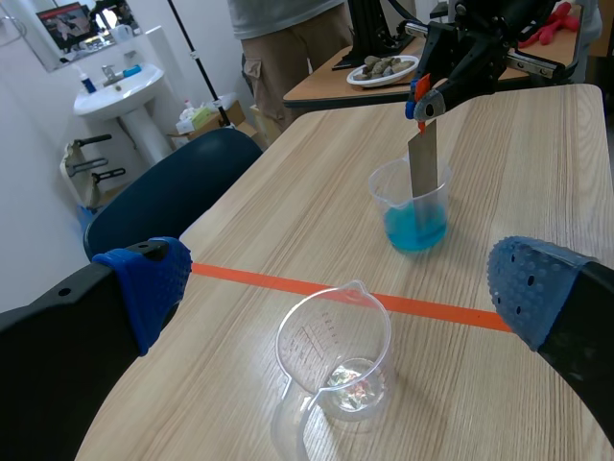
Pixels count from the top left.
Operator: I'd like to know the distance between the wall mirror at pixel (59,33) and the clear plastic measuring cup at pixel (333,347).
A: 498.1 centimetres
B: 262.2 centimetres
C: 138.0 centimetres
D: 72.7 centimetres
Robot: B
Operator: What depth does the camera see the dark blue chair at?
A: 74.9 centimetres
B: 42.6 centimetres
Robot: A
